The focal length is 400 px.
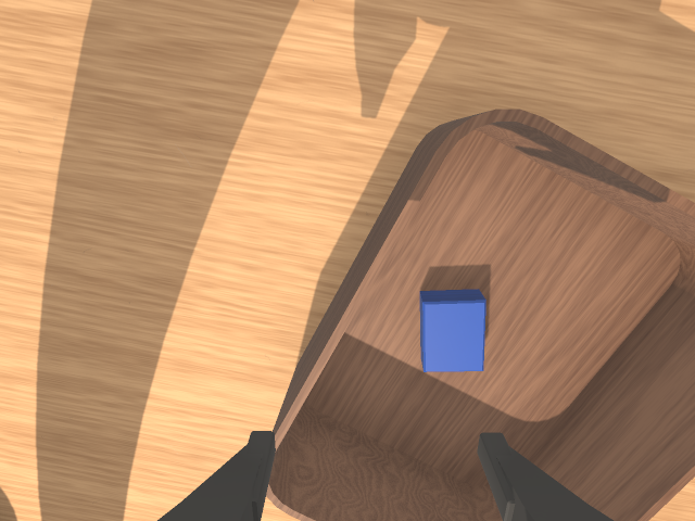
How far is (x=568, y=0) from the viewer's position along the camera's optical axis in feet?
0.609

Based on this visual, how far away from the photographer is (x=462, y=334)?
0.215m

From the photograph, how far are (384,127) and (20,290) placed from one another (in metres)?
0.249

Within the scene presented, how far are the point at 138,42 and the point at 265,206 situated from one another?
104 mm

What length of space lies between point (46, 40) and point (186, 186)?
0.329ft

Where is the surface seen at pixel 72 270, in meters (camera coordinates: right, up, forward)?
(-0.170, -0.006, 0.246)

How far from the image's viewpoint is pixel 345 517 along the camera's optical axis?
7.83 inches

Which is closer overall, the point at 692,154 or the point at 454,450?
the point at 692,154

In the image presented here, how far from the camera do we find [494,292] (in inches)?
8.91

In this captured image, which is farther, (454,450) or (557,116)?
(454,450)

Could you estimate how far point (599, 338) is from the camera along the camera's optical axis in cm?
22.9

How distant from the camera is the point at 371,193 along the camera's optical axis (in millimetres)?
218

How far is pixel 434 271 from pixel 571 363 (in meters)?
0.100

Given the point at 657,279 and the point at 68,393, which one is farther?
the point at 68,393

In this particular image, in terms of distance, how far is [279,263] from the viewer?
234 mm

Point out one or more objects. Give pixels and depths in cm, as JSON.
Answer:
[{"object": "block", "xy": [452, 330], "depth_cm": 21.5}, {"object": "bin", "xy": [548, 341], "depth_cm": 23.2}]

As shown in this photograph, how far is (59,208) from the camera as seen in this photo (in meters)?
0.235

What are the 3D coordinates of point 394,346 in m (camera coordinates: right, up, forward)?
(0.029, -0.052, 0.241)
